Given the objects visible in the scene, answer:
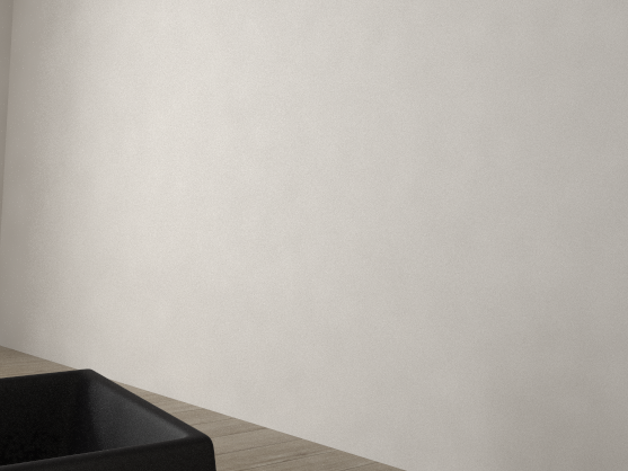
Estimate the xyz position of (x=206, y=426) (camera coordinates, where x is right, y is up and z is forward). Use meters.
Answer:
(-0.43, -0.76, 3.99)

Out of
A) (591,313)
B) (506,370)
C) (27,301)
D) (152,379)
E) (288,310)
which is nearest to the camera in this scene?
(591,313)

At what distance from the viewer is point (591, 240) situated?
3056 millimetres

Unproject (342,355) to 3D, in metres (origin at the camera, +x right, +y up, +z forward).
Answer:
(0.11, -0.45, 3.76)

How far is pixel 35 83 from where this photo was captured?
528 centimetres

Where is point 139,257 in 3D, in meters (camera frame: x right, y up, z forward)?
(-0.80, -0.10, 4.65)

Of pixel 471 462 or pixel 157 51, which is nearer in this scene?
pixel 471 462

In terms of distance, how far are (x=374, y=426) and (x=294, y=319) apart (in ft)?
1.83

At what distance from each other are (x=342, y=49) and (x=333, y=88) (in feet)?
0.50

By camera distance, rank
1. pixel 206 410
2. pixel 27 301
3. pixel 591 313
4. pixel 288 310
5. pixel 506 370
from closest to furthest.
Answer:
1. pixel 591 313
2. pixel 506 370
3. pixel 288 310
4. pixel 206 410
5. pixel 27 301

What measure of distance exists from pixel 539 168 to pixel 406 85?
0.64 meters

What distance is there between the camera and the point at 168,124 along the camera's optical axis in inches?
178

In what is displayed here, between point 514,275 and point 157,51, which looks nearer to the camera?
point 514,275

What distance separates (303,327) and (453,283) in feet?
2.43

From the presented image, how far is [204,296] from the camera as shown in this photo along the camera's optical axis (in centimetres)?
432

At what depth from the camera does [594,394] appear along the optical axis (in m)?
3.04

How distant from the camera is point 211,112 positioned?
4.31 metres

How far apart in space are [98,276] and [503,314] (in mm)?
2301

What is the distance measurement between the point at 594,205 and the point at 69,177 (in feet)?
9.49

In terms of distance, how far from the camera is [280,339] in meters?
4.00

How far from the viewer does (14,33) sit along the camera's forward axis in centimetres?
544

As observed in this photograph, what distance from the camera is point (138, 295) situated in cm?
464
